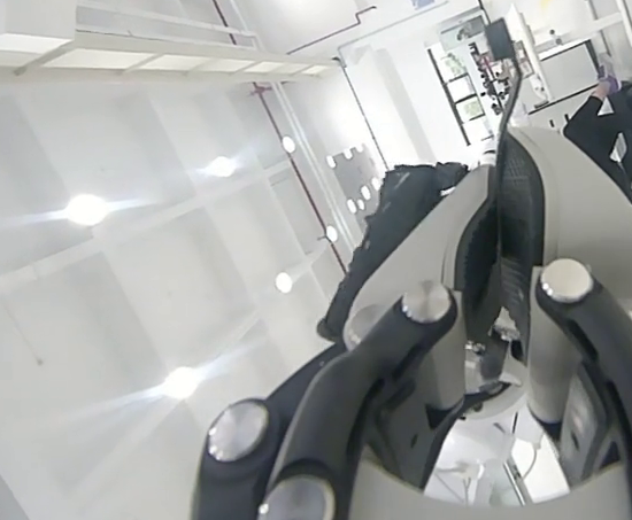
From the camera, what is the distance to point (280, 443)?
8.3cm

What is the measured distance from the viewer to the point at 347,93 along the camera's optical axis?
7.347m

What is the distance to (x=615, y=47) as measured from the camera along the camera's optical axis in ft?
8.816

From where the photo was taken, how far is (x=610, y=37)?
8.812ft

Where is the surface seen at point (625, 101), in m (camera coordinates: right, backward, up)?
(1.690, -2.419, 0.860)

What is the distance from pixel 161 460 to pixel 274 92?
480.8 centimetres

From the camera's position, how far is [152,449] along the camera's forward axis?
548.3cm

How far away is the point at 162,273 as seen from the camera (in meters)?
6.090

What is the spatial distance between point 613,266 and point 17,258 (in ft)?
19.137

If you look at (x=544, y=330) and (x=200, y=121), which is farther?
(x=200, y=121)

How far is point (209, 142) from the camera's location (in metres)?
7.027

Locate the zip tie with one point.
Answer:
(511, 100)

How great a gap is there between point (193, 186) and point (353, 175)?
2.085 m

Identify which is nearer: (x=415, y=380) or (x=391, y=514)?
(x=391, y=514)

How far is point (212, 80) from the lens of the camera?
747.0 centimetres

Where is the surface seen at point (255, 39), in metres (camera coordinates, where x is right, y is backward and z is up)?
(-0.850, -7.665, 3.210)

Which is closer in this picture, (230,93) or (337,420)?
(337,420)

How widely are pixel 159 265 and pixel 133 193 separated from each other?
82.2 cm
